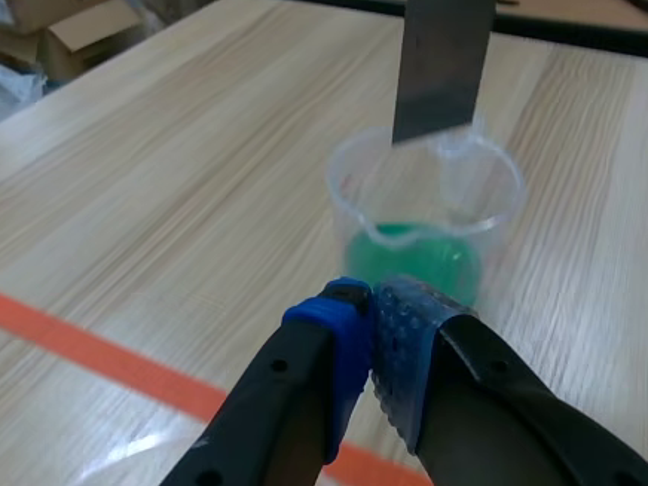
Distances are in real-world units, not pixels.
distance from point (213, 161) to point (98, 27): 183 cm
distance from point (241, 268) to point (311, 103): 22 cm
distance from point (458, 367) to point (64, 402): 25 cm
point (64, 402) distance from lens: 28 cm
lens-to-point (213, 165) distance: 44 cm
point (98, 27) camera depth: 202 cm
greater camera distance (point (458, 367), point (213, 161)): point (213, 161)
